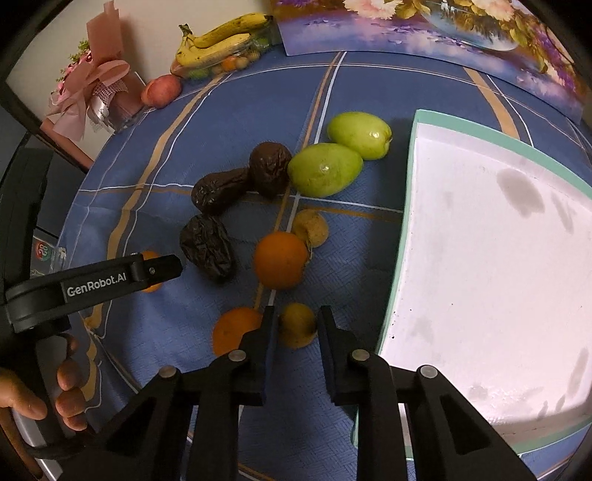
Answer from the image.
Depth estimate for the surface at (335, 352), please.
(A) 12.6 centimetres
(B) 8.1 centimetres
B
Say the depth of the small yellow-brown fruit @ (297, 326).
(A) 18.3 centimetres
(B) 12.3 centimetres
B
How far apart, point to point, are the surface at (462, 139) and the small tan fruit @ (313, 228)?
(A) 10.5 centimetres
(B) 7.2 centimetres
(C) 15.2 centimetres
C
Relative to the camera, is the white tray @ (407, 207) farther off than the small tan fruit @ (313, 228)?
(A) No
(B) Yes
A
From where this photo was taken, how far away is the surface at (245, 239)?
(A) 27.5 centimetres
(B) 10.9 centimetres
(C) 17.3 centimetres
C
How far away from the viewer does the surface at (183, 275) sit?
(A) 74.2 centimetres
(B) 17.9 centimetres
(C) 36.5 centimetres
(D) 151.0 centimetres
B
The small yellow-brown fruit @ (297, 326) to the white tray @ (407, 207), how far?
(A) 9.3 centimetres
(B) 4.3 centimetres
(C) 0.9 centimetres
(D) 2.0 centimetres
A
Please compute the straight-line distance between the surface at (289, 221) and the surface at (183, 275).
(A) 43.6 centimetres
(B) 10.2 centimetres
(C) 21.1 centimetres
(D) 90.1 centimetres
B
